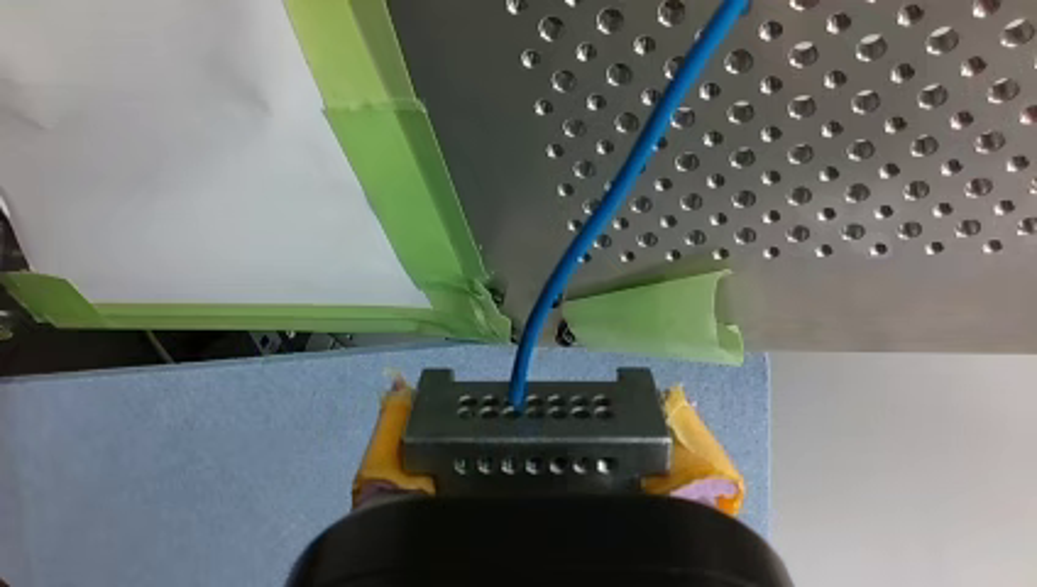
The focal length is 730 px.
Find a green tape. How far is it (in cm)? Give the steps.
Location: (654, 319)
Endpoints: (581, 343), (716, 319)
Span in the image = sqrt((716 - 581)^2 + (343 - 319)^2) = 137 px
Physical span: about 7.0 cm
Distance from the camera = focal length * physical span / span in the image = 730 * 7.0 / 137 = 37.3 cm
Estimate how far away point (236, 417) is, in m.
0.470
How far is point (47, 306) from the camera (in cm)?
49.2
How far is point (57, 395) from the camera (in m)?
0.479
